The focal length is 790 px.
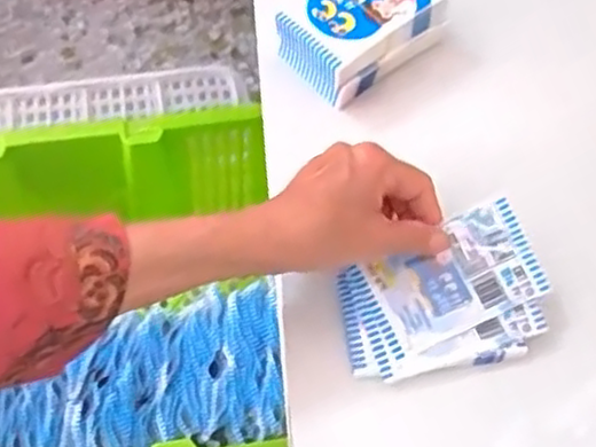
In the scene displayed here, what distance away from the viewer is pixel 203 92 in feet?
3.366

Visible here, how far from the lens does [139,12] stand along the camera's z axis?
1461mm

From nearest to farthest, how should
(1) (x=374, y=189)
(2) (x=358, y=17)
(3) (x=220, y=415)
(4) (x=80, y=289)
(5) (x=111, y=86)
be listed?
(4) (x=80, y=289) → (1) (x=374, y=189) → (2) (x=358, y=17) → (3) (x=220, y=415) → (5) (x=111, y=86)

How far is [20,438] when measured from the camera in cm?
69.4

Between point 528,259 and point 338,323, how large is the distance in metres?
0.120

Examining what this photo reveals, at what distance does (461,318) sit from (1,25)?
1207 mm

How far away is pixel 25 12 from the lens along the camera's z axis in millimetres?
1440

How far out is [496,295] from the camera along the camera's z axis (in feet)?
1.583

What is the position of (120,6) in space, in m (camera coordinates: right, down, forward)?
(-0.324, -0.397, 1.459)

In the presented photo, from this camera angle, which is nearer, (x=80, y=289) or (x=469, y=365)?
(x=80, y=289)

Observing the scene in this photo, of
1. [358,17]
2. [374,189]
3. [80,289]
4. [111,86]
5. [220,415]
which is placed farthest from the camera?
[111,86]

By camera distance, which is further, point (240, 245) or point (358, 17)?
point (358, 17)

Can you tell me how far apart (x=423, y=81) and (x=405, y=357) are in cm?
22.2

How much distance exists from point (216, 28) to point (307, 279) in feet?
3.434

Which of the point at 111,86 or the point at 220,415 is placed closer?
the point at 220,415

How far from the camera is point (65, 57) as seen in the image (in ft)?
4.633

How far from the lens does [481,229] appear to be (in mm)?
486

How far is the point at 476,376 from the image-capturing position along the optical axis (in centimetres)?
47.4

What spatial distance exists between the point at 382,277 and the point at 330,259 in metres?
0.041

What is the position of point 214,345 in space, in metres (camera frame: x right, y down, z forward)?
(-0.079, 0.116, 0.746)

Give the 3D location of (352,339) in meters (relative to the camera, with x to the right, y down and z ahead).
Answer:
(0.033, 0.070, 0.475)

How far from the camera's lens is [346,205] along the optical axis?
0.440 m

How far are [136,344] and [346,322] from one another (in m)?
0.326
